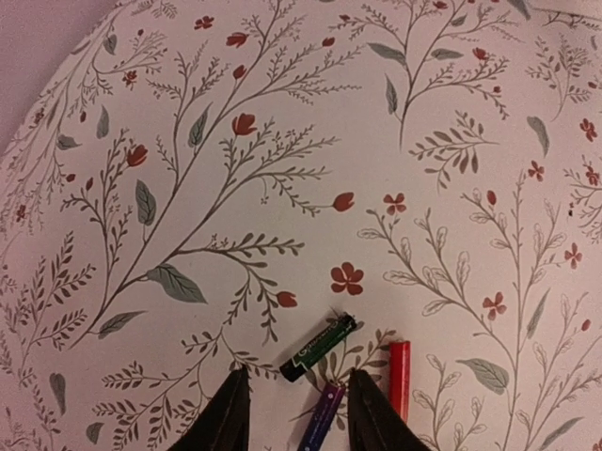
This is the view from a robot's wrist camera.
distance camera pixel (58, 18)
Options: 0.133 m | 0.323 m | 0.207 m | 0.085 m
0.207 m
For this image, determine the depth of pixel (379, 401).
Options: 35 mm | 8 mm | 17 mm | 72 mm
72 mm
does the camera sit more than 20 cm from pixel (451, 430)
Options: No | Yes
No
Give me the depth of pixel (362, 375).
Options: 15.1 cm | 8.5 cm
8.5 cm
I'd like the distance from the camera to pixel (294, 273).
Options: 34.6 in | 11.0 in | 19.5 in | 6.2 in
6.2 in
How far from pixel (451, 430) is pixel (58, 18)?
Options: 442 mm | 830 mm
442 mm
